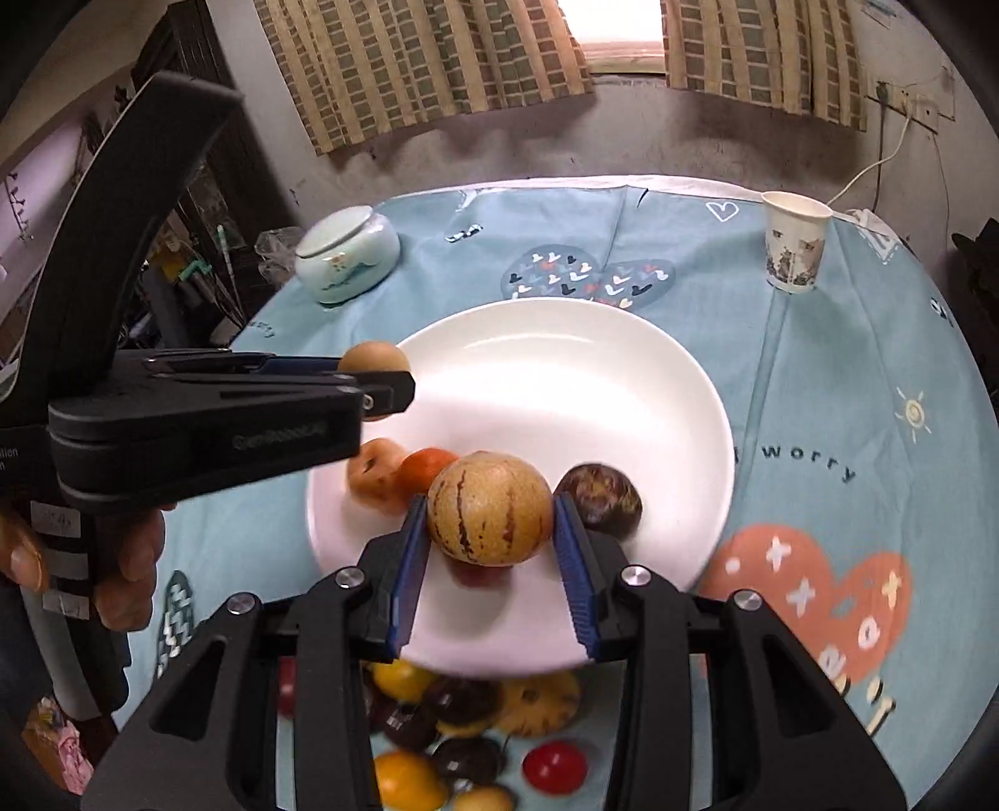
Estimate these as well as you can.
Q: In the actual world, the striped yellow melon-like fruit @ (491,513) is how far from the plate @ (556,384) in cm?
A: ~17.1 centimeters
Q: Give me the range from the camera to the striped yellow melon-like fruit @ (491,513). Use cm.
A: Maybe 10.2 centimeters.
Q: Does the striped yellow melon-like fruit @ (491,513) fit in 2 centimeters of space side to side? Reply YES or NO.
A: NO.
